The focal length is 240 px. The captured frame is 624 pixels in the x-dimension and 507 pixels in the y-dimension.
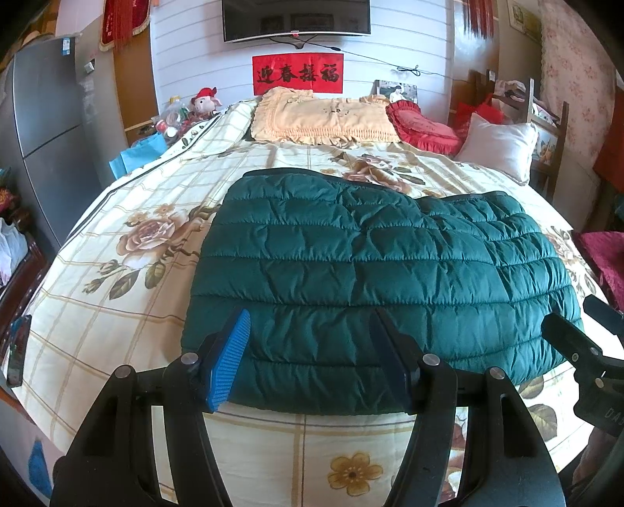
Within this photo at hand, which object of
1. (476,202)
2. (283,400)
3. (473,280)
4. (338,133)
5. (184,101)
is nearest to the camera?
(283,400)

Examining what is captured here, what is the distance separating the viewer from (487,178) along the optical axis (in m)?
0.61

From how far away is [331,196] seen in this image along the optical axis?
260 mm

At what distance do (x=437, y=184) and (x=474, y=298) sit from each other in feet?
1.52

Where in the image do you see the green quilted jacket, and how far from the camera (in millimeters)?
[371, 273], 186 millimeters

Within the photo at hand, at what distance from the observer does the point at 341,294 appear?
0.18m

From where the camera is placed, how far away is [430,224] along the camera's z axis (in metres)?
0.22

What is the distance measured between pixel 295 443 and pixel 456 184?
0.65m

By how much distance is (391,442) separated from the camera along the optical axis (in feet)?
0.50

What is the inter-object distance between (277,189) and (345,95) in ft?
3.93

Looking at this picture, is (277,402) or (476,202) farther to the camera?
(476,202)

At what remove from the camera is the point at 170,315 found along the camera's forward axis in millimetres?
255

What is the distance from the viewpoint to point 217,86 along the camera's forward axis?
3.444 ft

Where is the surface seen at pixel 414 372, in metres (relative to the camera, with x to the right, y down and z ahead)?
(0.034, 0.039, 0.067)

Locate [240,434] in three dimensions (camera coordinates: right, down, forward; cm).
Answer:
(-6.3, 16.0, 16.3)

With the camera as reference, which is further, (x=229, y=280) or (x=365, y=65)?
(x=365, y=65)

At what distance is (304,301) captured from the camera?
0.588ft

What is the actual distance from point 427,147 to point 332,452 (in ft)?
3.61

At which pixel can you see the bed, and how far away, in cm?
(116, 273), 31.0 cm
